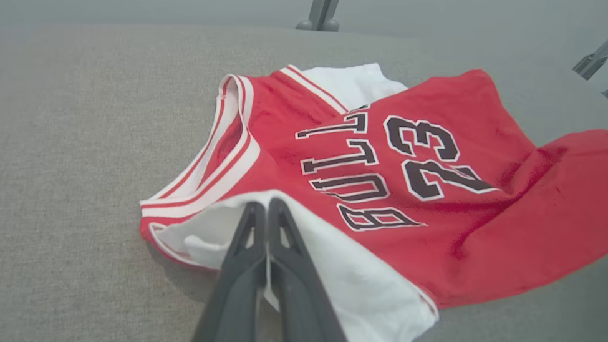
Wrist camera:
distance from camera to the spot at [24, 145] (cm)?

Around 21.7cm.

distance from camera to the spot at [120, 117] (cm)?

Around 25.4cm.

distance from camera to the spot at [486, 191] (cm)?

Around 25.2cm.

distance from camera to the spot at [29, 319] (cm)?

Around 15.3cm.

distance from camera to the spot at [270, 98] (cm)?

Around 29.1cm.

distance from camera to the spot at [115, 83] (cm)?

Around 28.0cm.

